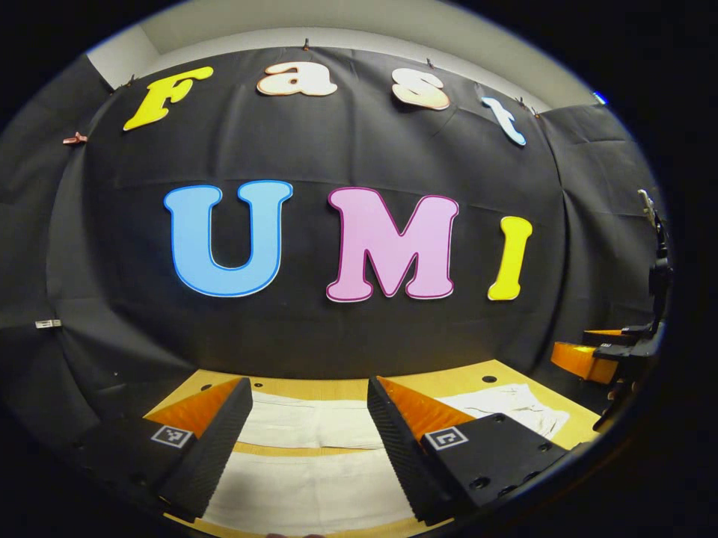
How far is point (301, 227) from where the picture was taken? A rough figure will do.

53 centimetres

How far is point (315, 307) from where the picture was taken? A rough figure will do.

57 centimetres

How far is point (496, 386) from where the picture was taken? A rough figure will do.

58 centimetres

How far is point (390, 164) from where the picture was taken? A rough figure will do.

57 centimetres

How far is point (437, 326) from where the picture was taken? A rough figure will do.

66 centimetres

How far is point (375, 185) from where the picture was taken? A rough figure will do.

56 centimetres

